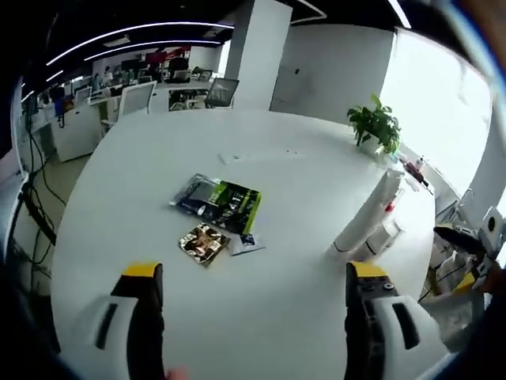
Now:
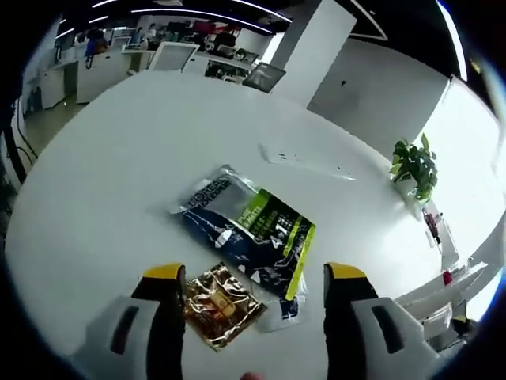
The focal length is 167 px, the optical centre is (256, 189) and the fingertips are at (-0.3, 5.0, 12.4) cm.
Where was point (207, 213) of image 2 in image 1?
[190, 201]
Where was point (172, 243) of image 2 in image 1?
[175, 219]
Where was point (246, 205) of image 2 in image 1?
[212, 191]
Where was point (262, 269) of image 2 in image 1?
[226, 221]
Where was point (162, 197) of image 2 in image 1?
[164, 199]
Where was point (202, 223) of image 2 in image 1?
[189, 205]
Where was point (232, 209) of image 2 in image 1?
[204, 195]
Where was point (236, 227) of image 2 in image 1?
[207, 203]
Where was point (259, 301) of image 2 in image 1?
[227, 236]
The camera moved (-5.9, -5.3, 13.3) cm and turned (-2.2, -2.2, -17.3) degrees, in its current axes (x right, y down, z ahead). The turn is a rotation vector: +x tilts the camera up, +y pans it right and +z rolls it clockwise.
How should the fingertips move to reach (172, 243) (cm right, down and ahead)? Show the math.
Same point in image 1: (175, 219)
Lens distortion: too large to triangulate
Depth ≈ 13.8 cm
Right of the camera ≈ -7.9 cm
Down from the camera ≈ 5.1 cm
From the fingertips = (right, down, depth) - fingertips = (-7.9, 5.1, 13.8) - (-0.3, 5.0, 12.4) = (-7.6, 0.1, 1.4) cm
Between the fingers? no
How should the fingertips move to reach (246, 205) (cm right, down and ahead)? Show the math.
Same point in image 1: (212, 191)
Lens distortion: small
Corrected for the turn = (212, 191) rotated by (2.2, 2.2, 17.3) degrees = (221, 173)
Parallax in y = 173 - 205 = -32 px
Pixels from centre = 173 - 189 = -16 px
Depth = (focal length * move down - pixels from centre * move ahead) / parallax = (167 * (-5.3) - (-16) * 13.3) / (-32) = (-885.1 - (-212.8)) / (-32) = -672.3 / (-32) = 21.0 cm
Right of the camera = (x - centre x) * depth / focal length = (246 - 256) * 21.0 / 167 = -1.3 cm
Down from the camera = (y - centre y) * depth / focal length = (205 - 189) * 21.0 / 167 = 2.0 cm
From the fingertips = (right, down, depth) - fingertips = (-1.3, 2.0, 21.0) - (-0.3, 5.0, 12.4) = (-1.0, -3.0, 8.6) cm
Between the fingers? no
